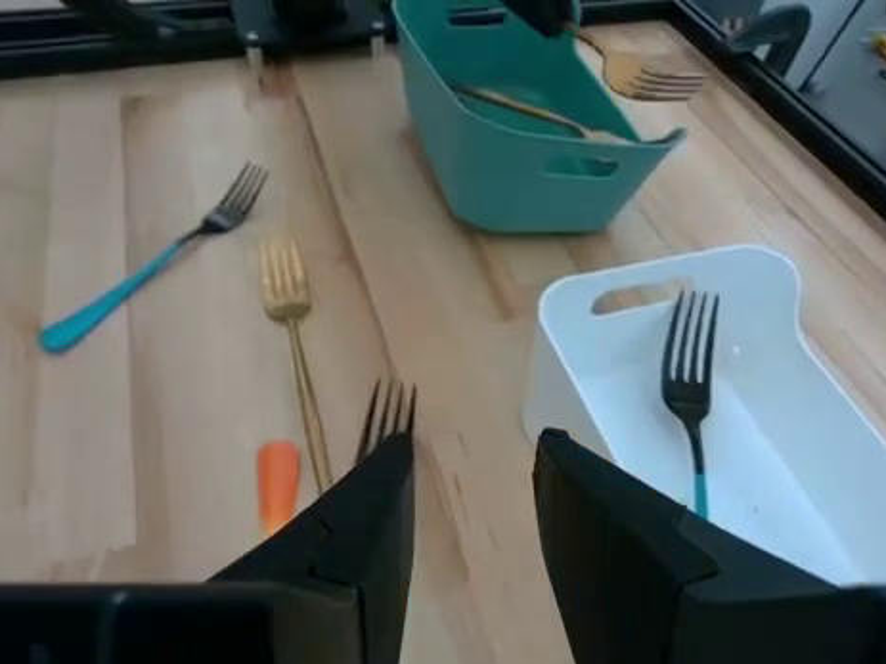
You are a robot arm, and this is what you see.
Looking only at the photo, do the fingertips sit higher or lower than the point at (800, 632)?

In the photo, the fingertips appear higher than the point at (800, 632).

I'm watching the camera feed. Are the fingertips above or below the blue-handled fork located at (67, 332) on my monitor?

In the image, the fingertips are below the blue-handled fork located at (67, 332).

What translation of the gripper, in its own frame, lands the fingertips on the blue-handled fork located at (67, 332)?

It's 0.207 m left, 0.056 m down and 0.227 m forward.

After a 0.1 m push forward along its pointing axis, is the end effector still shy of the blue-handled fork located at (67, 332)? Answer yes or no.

yes

